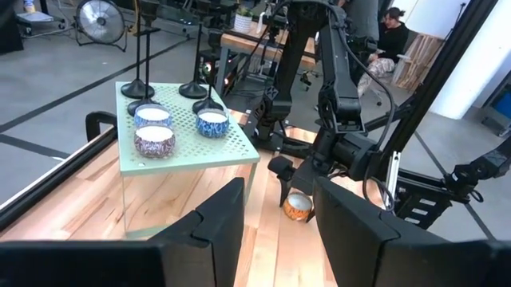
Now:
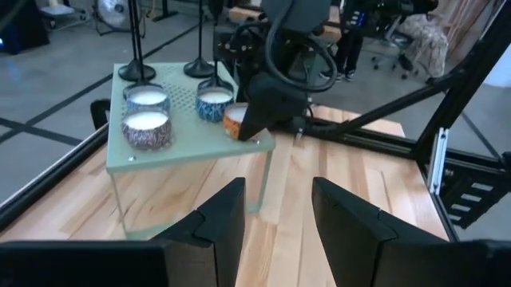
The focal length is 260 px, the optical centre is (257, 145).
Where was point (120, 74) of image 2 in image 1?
[123, 92]
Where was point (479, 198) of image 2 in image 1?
[426, 212]
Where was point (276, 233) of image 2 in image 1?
[256, 235]
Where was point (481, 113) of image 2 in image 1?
[434, 138]
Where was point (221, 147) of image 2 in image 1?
[216, 159]
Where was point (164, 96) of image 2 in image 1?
[166, 113]
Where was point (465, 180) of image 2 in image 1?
[414, 196]
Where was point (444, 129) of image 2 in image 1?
[397, 152]
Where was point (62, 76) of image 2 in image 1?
[37, 84]
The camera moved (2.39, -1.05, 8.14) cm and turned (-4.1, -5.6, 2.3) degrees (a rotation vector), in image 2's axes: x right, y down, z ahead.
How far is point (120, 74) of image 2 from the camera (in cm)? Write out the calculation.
Same point in image 1: (123, 92)
Lens distortion: small
With the camera's turn undone = (123, 92) rotated by (4.1, 5.6, -2.3) degrees = (150, 80)
Disparity in x = 150 - 120 = 30 px
Pixels from centre = 150 - 257 = -107 px
Depth = (focal length × move right - pixels from centre × move ahead) / disparity = (260 × 2.39 - (-107) × 8.14) / 30 = (621.4 - (-870.98)) / 30 = 1492.38 / 30 = 49.7 cm
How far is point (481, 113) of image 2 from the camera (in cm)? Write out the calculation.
Same point in image 1: (434, 138)
Lens distortion: small
With the camera's turn undone = (434, 138) rotated by (4.1, 5.6, -2.3) degrees = (474, 110)
Disparity in x = 474 - 481 = -7 px, too small to triangulate
Depth ≈ 299.6 cm
